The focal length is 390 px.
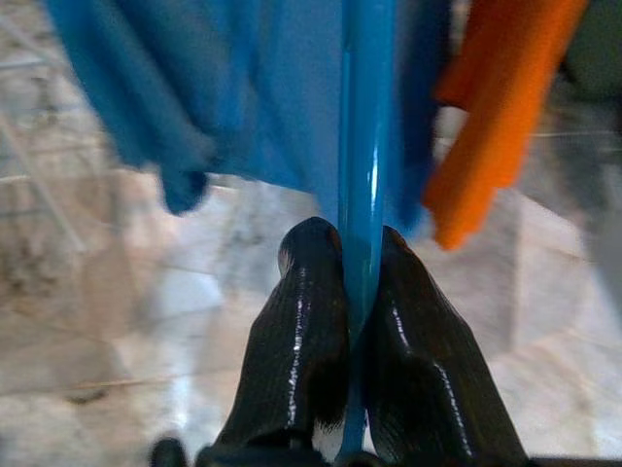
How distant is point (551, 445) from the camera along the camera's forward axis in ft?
2.289

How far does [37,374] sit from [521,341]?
98.2 cm

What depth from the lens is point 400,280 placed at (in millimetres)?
69

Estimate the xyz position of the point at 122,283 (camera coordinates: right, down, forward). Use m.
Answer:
(-0.410, 0.116, 0.862)

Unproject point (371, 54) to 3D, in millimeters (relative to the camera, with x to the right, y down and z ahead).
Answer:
(10, -28, 64)

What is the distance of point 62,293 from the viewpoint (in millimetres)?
871

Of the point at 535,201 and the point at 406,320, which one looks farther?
the point at 535,201

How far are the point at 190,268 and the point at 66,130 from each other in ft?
1.740

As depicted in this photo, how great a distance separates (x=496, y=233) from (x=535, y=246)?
0.081 metres

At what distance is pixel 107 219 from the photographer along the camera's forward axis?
3.011ft

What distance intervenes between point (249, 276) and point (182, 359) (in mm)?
210

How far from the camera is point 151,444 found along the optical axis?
0.742m

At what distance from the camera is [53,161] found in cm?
99.2

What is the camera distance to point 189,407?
0.758m

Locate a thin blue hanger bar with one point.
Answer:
(365,147)

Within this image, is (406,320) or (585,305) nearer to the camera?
(406,320)

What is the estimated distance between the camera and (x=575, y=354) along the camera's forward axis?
756mm
